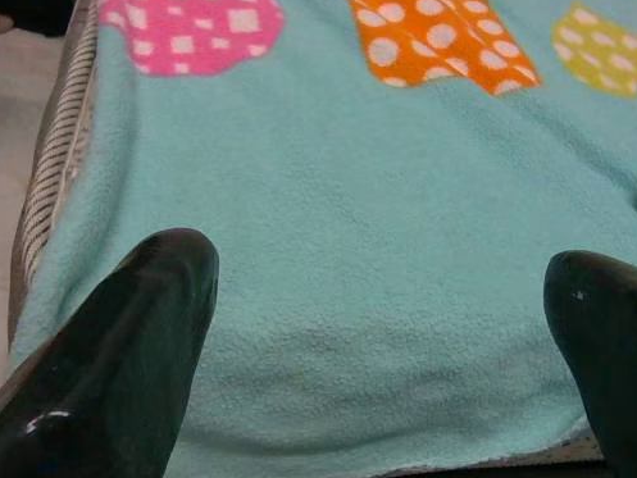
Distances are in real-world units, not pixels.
straight-line distance point (536, 436) to point (192, 39): 27.4 cm.
point (613, 1) z-depth: 43.9 cm.
farthest of point (192, 39) and point (155, 294): Point (192, 39).
depth at point (81, 136): 25.5 cm.
viewer distance to point (536, 436): 23.6 cm.
dist point (81, 136) to point (615, 54): 37.8 cm.
farther of point (446, 273) and point (615, 54): Point (615, 54).
d(point (446, 273), point (155, 294)): 17.8 cm.
